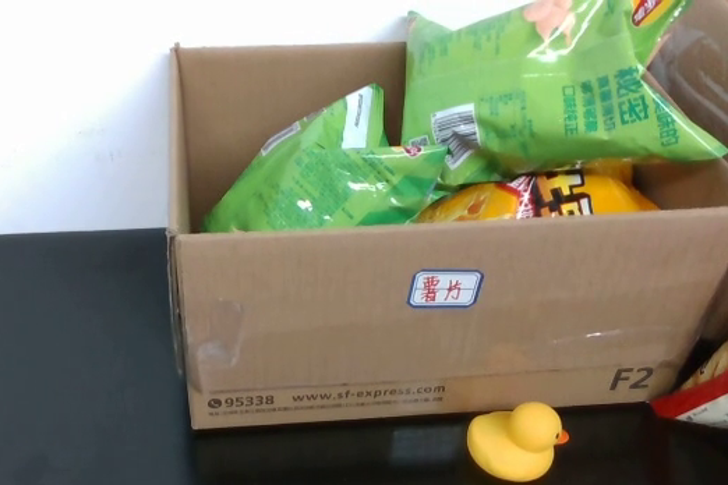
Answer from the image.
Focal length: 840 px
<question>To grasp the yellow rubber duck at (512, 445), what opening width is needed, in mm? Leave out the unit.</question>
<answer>55</answer>
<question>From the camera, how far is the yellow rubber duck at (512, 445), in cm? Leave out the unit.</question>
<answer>49.4</answer>
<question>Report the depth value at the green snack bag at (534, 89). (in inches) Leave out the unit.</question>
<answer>18.5</answer>
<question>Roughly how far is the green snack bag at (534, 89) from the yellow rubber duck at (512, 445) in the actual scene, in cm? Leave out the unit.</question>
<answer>20.2</answer>
